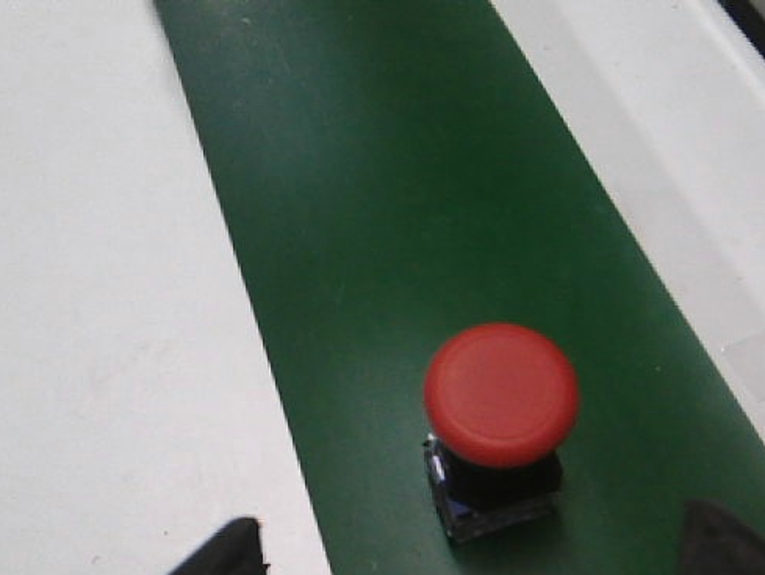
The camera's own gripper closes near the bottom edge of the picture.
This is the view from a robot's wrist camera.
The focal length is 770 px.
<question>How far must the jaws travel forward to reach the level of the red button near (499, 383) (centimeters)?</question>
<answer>~7.4cm</answer>
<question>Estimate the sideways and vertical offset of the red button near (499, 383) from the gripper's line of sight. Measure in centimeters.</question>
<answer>right: 0.5cm / up: 0.0cm</answer>
